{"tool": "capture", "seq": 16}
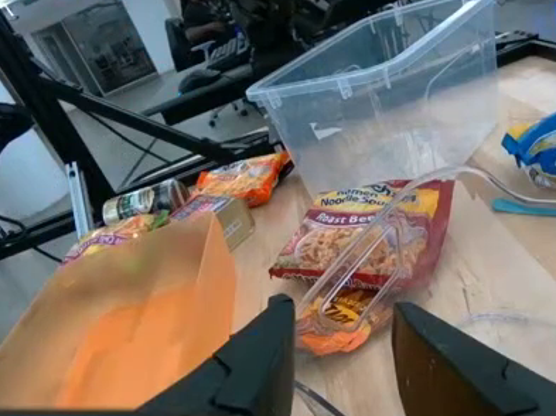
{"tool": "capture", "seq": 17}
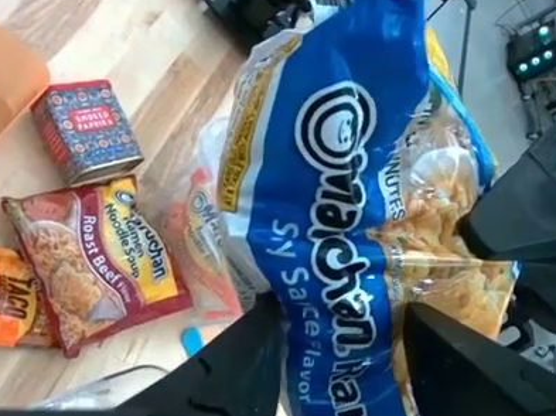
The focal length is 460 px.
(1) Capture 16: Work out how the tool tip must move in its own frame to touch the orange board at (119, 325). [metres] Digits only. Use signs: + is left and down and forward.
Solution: [0.199, 0.189, 0.313]
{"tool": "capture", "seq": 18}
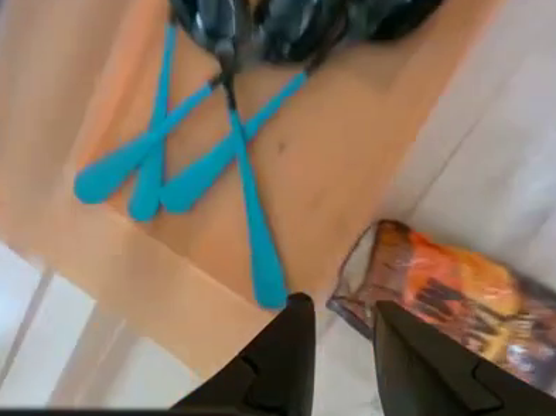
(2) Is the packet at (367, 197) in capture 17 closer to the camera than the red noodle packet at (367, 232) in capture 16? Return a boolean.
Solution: true
